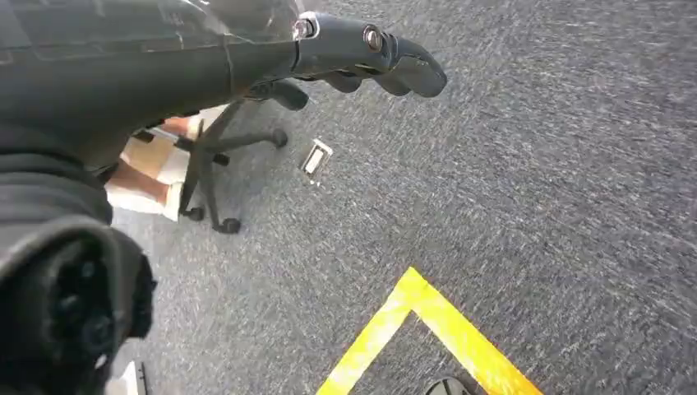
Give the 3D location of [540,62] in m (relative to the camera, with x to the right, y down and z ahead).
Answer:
(0.324, -0.239, 0.608)

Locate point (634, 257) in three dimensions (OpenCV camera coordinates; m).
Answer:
(0.356, 0.074, 0.441)

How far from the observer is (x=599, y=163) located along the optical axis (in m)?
0.501

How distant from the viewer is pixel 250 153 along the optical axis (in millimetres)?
1139

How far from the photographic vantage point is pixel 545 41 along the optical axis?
24.17 inches

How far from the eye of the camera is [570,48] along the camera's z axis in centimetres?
58.2

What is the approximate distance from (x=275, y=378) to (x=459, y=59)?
0.800 m

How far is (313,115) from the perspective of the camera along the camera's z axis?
0.981m

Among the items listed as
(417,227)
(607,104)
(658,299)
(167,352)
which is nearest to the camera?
(658,299)

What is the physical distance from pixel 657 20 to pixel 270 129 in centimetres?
92.4

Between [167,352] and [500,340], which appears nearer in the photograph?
[500,340]

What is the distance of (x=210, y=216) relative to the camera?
1.203m

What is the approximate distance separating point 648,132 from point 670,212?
0.378 ft

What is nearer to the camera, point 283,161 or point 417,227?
point 417,227

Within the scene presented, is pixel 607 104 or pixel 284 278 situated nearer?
pixel 607 104

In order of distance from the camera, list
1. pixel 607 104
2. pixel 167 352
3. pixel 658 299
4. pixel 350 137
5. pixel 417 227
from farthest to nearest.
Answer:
pixel 167 352 → pixel 350 137 → pixel 417 227 → pixel 607 104 → pixel 658 299

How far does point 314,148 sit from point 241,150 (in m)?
0.368

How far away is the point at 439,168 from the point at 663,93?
13.35 inches

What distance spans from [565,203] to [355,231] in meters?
0.403

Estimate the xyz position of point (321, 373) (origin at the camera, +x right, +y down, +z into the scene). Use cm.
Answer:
(-6.6, 35.3, 71.2)

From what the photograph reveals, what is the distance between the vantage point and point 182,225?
1319 millimetres

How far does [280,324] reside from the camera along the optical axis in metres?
0.832

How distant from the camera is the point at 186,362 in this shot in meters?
1.053
